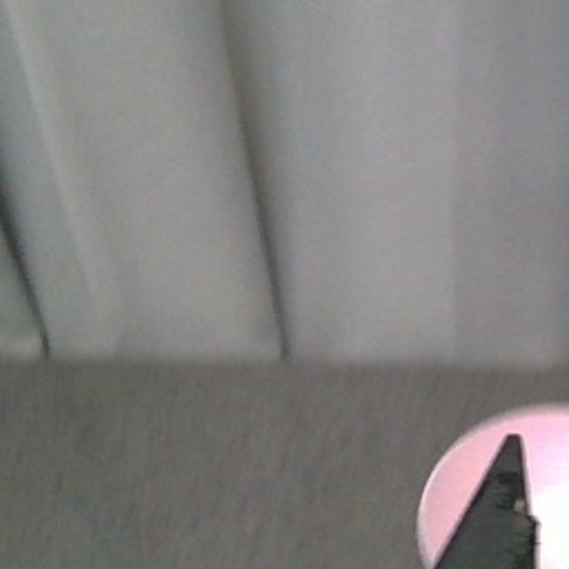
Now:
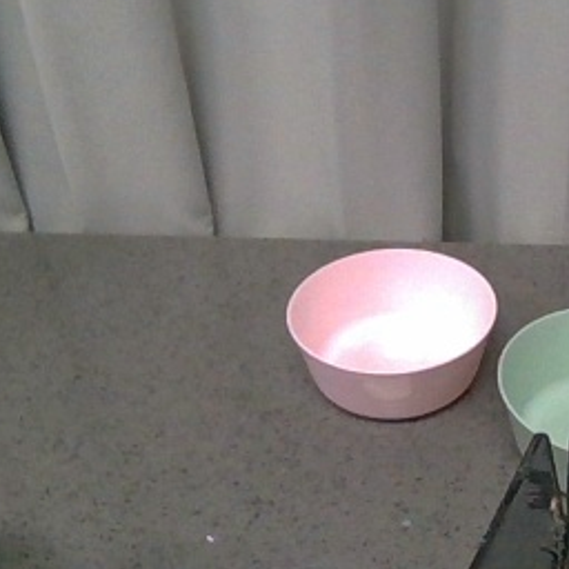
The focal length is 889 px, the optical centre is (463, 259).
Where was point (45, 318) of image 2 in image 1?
[70, 499]
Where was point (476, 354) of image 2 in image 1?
out of view
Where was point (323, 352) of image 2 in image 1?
out of view
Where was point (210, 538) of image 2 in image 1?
out of view
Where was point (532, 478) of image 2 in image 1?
on the gripper
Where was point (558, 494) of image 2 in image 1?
on the gripper
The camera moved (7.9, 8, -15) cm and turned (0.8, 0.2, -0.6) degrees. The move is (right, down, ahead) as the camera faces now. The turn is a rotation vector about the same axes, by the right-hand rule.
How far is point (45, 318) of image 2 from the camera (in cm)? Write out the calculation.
Same point in image 1: (70, 499)
Lens distortion: small
Corrected for the turn = (70, 499) rotated by (-0.8, -0.2, 0.6) degrees = (62, 509)
Parallax in y = 509 - 318 = 191 px
Pixels from centre = 509 - 259 = 250 px
Depth = (focal length * move down - pixels from centre * move ahead) / parallax = (889 * 8 - 250 * (-15)) / 191 = (7112 - (-3750)) / 191 = 10862 / 191 = 56.9 cm
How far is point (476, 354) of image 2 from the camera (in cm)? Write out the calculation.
Same point in image 1: out of view, so can't triangulate
Estimated depth ≈ 48.2 cm
